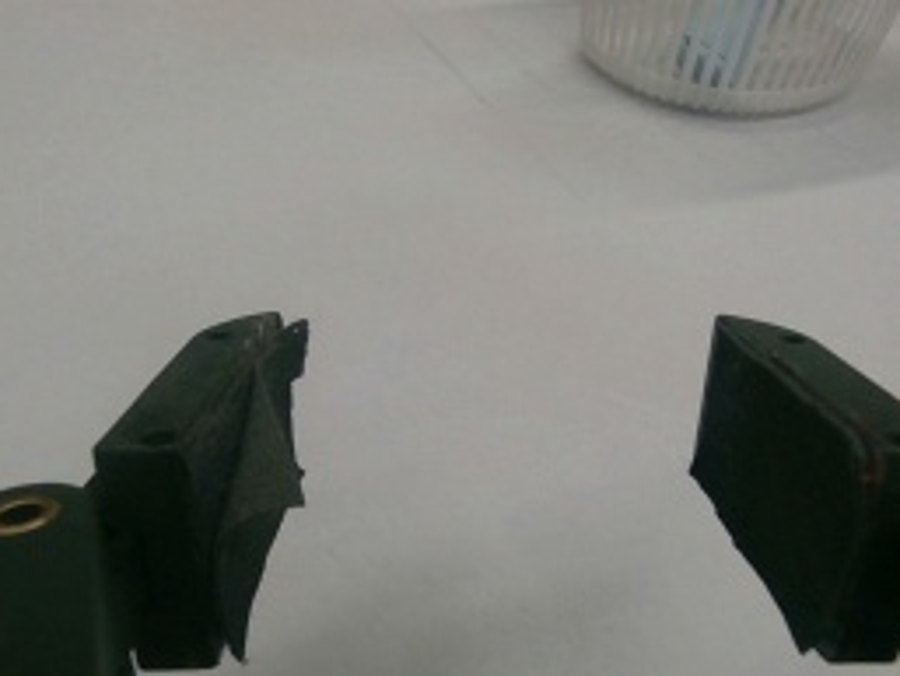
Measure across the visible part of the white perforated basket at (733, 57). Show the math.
Real size ≈ 10.9 cm
Edges: (590, 57), (870, 57)
Size in pixels = 870 - 590 = 280 px
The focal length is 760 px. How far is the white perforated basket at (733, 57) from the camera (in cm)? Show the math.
Distance = focal length * real size / size in pixels = 760 * 10.9 / 280 = 29.6 cm
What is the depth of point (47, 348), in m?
0.18
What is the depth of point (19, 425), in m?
0.17
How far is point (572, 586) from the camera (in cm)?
15.3
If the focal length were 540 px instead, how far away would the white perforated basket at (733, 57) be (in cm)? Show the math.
Distance = focal length * real size / size in pixels = 540 * 10.9 / 280 = 21.0 cm
